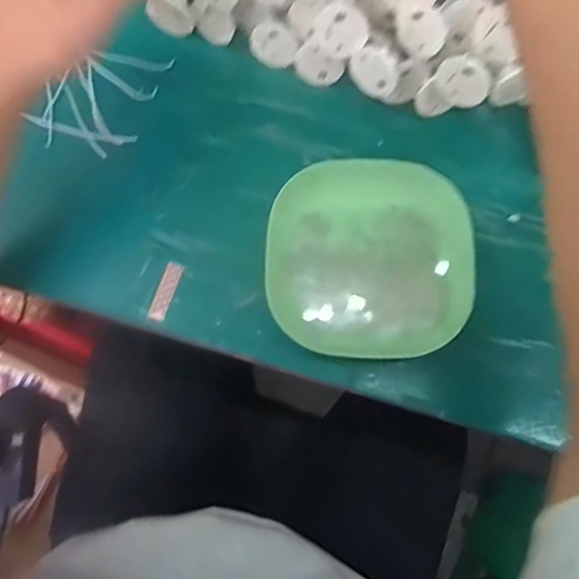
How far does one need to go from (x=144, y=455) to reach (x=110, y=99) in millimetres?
425

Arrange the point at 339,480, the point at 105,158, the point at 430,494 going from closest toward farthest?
1. the point at 105,158
2. the point at 430,494
3. the point at 339,480

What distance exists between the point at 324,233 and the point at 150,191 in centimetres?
14.2

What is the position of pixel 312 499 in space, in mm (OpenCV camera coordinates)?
(29, 262, 649)

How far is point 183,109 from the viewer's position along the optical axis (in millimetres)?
426

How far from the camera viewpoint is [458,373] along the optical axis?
14.92 inches

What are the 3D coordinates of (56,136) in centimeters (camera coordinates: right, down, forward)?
(-18.8, -12.3, 41.9)

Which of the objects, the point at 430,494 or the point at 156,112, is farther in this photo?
the point at 430,494

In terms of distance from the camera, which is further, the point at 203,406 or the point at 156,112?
the point at 203,406

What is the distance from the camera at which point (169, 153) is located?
417 mm

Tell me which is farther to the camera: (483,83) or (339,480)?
(339,480)

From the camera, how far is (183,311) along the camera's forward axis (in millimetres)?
386

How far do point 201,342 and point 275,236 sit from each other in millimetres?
96

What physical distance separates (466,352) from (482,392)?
3.1 centimetres

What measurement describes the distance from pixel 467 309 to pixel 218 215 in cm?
19.6

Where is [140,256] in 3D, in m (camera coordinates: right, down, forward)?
(-0.113, -0.026, 0.396)

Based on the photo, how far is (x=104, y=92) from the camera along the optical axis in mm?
428

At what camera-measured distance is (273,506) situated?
659 mm

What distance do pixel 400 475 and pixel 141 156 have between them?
45.1 cm

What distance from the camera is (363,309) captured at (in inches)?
14.61

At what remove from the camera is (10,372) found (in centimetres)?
105.2

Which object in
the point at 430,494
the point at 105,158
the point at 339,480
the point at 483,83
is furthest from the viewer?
the point at 339,480

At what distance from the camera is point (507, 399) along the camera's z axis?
14.01 inches
